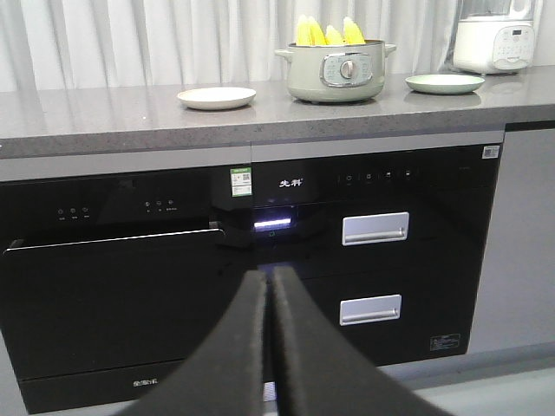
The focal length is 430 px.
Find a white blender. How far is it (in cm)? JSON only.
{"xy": [496, 35], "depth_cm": 134.0}
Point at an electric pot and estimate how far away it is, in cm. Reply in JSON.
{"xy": [330, 73], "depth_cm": 98.6}
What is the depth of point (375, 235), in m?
1.057
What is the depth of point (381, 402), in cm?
6.0
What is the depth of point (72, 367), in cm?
105.3
